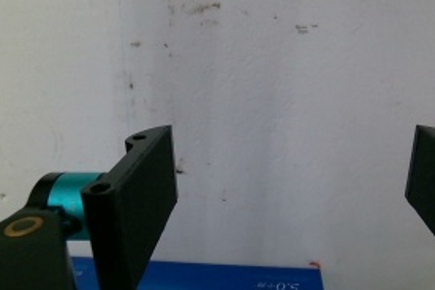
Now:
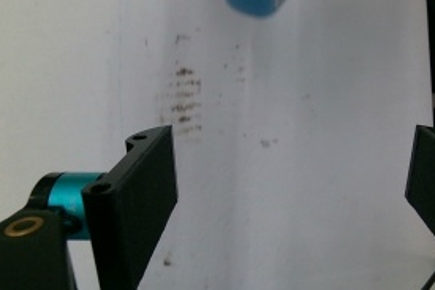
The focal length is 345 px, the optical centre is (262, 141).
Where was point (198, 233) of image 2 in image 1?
[214, 138]
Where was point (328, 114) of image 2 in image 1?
out of view
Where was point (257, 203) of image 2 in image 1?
[286, 104]
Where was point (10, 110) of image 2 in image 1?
out of view
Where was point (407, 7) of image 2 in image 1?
out of view
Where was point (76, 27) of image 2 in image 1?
out of view
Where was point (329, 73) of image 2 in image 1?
out of view
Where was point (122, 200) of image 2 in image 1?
on the gripper
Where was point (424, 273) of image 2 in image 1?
out of view
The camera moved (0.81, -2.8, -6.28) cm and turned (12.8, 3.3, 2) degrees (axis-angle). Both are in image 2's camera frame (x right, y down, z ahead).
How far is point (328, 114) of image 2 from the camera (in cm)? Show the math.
Match in image 1: out of view, so can't triangulate
Depth ≈ 33.0 cm
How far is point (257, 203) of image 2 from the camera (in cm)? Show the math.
Match in image 1: (286, 104)
Lens distortion: small
With the camera's turn undone = (286, 104) rotated by (-12.8, -3.3, -2) degrees = (266, 181)
Disparity in y = 181 - 203 = -22 px
Pixels from centre = 181 - 141 = 40 px
Depth = (focal length × move down - pixels from centre × move ahead) / disparity = (345 × (-2.8) - 40 × (-6.28)) / (-22) = (-966 - (-251.2)) / (-22) = -714.8 / (-22) = 32.5 cm
